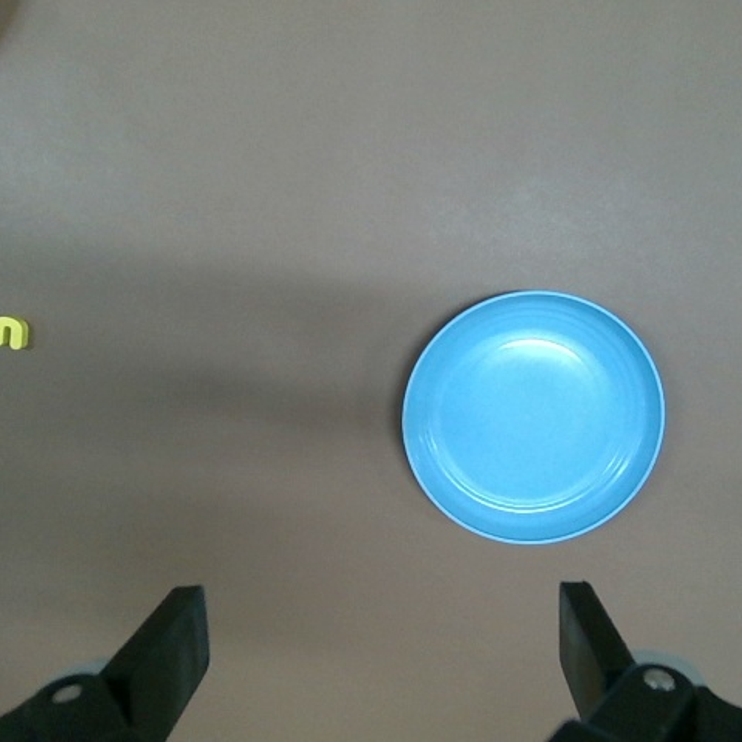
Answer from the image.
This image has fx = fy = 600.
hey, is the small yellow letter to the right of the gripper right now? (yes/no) No
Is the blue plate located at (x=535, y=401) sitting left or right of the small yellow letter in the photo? Right
